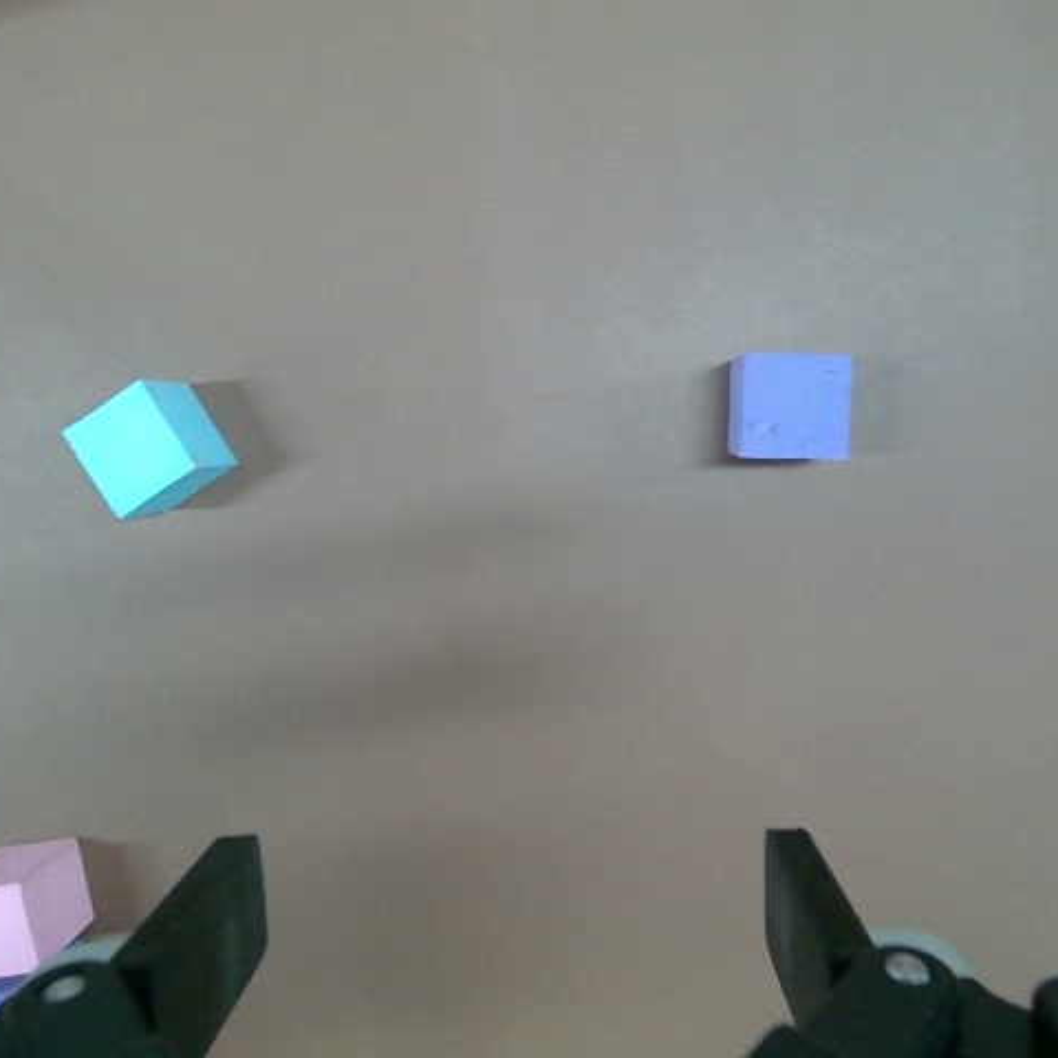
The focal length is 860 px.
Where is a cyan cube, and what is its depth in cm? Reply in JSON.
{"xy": [148, 450], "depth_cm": 50.0}
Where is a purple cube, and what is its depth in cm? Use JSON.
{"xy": [792, 408], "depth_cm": 48.2}
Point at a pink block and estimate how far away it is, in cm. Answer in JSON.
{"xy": [14, 907], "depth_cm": 53.6}
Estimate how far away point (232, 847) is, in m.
0.145
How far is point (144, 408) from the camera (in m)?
0.497
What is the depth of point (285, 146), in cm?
53.4
